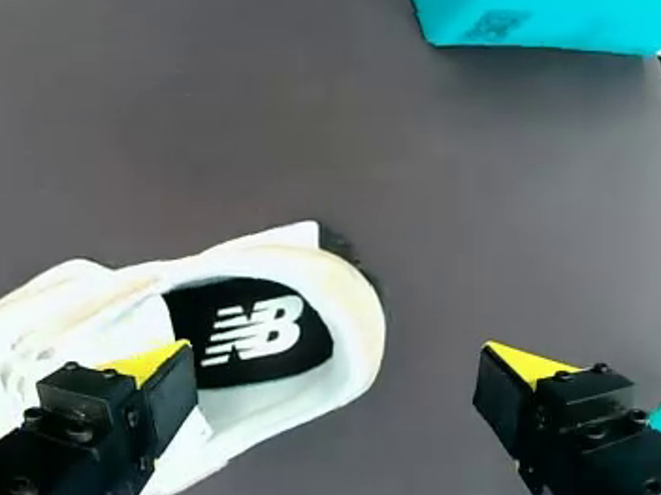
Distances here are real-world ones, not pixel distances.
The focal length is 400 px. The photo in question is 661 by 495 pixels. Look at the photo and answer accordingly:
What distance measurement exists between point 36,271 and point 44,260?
0.035 feet

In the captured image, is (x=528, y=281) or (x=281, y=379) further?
(x=528, y=281)

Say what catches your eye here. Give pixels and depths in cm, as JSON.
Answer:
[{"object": "smooth black insole", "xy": [253, 330], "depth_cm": 20.1}]

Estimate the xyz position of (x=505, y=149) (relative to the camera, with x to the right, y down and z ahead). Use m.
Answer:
(0.133, -0.072, 0.273)

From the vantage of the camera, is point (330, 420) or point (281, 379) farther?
point (330, 420)

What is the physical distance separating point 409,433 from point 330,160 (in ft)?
0.667

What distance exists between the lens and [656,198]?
0.310 meters

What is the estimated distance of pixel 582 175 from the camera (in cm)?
28.8

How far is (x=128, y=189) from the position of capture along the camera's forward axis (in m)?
0.228

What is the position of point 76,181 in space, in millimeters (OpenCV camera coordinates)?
(-169, -39, 222)

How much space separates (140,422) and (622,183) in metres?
0.399

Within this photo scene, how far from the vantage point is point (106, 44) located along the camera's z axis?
0.221m

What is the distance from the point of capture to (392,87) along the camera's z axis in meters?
0.256

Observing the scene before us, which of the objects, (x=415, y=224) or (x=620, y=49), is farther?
(x=620, y=49)

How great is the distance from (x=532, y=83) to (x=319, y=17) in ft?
0.593

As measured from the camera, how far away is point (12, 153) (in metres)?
0.211

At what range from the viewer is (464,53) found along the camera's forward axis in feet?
0.870

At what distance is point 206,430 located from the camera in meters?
0.158
